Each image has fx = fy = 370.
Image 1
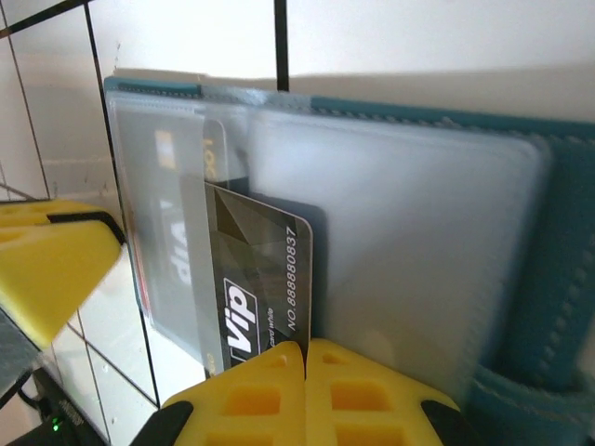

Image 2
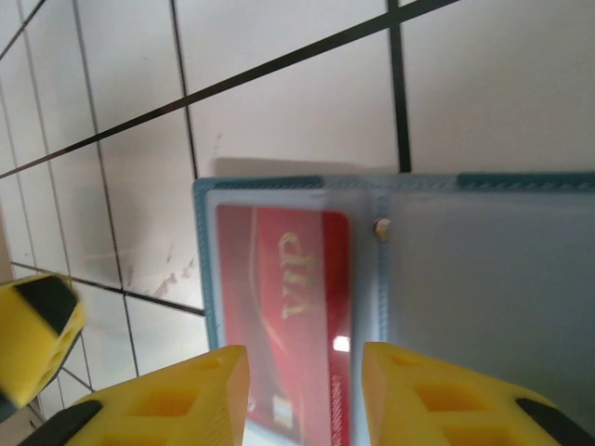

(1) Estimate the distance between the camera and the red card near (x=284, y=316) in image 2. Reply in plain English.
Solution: Around 0.124 meters.
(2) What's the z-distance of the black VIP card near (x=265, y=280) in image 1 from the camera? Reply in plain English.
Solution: It's about 0.094 meters away.
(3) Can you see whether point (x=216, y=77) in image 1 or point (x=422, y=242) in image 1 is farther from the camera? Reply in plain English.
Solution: Point (x=216, y=77) in image 1 is the more distant one.
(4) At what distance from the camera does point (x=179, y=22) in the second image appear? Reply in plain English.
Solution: Close to 0.157 meters.
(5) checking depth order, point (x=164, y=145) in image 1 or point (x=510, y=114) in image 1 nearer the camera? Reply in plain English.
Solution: Going with point (x=510, y=114) in image 1.
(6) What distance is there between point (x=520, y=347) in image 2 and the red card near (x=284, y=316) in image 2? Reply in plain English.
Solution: The distance is about 0.069 meters.
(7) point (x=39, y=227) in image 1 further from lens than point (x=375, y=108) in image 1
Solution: Yes.
